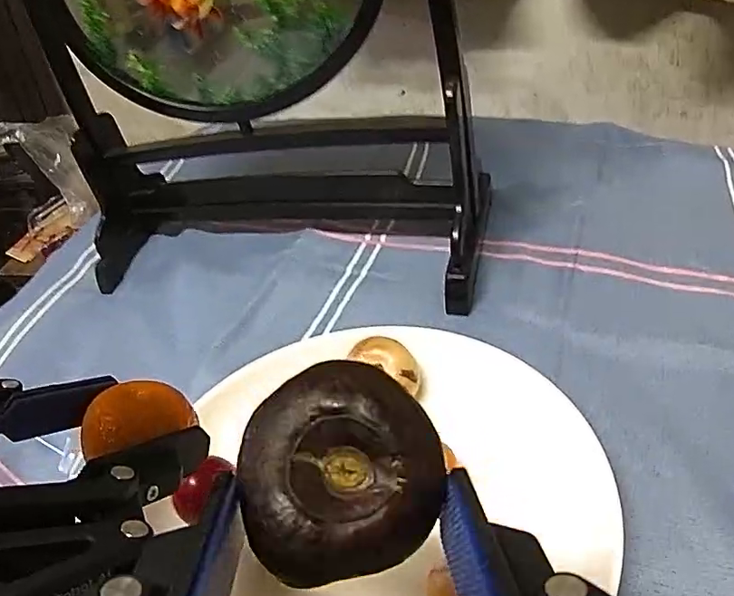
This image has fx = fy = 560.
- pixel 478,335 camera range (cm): 36.8
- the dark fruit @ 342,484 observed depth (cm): 10.5
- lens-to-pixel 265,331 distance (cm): 40.4
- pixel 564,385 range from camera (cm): 31.5
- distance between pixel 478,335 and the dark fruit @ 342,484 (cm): 27.5
